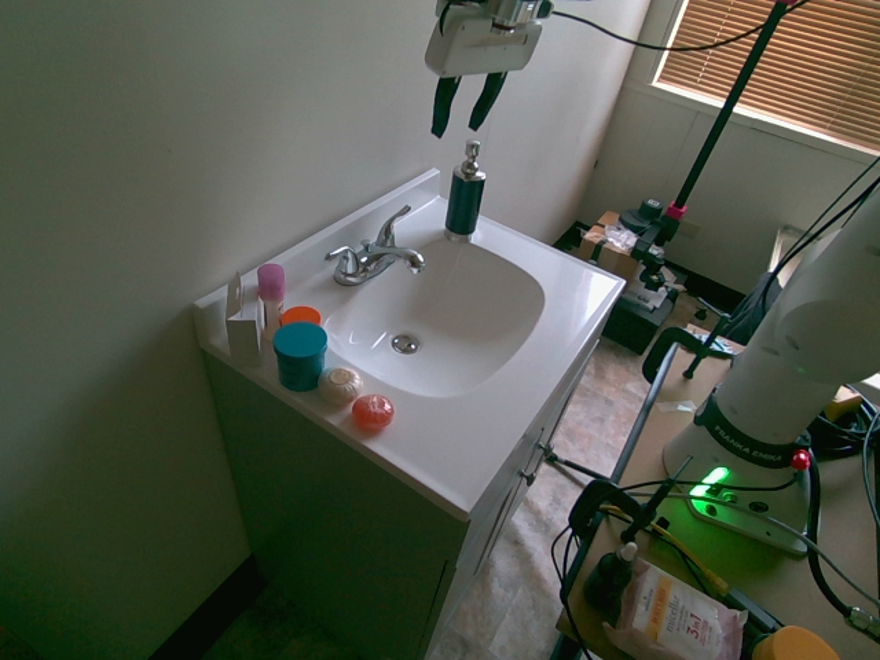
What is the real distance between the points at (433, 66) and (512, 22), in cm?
11.6
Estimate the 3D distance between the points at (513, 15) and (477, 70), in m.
0.085
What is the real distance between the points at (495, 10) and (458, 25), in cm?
5.8
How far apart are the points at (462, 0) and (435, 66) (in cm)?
8.1
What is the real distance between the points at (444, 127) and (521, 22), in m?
0.170
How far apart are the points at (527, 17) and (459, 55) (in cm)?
10.5
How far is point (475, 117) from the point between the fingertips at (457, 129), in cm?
4.2
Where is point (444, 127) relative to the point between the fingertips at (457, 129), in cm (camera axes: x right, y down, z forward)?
-2.0, 1.3, -4.6
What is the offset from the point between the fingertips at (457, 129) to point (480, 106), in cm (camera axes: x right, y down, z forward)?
3.7, -3.7, 0.1
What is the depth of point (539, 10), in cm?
73.9
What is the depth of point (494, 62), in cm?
77.2
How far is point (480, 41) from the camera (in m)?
0.726
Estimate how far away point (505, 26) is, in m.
0.720
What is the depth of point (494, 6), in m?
0.689
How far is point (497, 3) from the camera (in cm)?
68.6
